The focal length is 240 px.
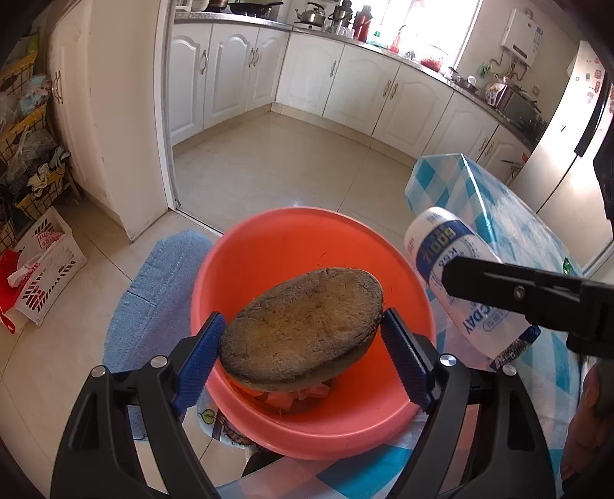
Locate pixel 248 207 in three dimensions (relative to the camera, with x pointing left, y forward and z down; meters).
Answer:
(0.233, 0.964, -0.183)

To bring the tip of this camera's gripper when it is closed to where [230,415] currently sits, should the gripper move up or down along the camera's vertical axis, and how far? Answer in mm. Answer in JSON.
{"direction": "down", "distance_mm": 61}

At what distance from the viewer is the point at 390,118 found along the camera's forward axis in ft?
4.671

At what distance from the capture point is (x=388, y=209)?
3.948ft

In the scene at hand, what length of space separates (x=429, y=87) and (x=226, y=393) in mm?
1805

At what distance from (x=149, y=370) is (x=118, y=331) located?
14.2 cm

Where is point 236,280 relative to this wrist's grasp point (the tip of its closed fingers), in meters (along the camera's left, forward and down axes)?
(0.063, 0.085, -0.007)

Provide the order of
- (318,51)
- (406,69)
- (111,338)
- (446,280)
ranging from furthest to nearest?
1. (318,51)
2. (406,69)
3. (111,338)
4. (446,280)

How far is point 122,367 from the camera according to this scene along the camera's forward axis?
13.7 centimetres

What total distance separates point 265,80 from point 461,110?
1401 mm

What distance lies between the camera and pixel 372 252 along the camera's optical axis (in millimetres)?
246

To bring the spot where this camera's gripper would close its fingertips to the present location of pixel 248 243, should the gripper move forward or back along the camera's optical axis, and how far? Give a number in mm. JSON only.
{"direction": "forward", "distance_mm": 85}

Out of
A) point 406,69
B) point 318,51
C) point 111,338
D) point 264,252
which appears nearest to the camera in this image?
point 111,338

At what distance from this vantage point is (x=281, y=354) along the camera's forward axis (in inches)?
3.59

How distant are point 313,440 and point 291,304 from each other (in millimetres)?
89

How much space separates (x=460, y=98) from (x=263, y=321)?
1808 mm

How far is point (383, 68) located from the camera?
3.876 ft

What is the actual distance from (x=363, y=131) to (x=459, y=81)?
902 mm

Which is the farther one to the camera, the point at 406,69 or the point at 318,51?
the point at 318,51

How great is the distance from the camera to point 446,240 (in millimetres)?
105

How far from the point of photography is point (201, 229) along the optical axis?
2.714 ft

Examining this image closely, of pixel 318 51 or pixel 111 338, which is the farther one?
pixel 318 51

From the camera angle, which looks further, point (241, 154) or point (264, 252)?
point (241, 154)

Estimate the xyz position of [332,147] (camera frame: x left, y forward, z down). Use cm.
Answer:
(-19.5, 150.3, -70.9)

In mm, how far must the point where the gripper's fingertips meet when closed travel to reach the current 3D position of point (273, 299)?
23

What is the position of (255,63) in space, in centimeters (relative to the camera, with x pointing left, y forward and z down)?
(31.0, 113.1, -120.1)

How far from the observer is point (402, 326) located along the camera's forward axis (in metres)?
0.092
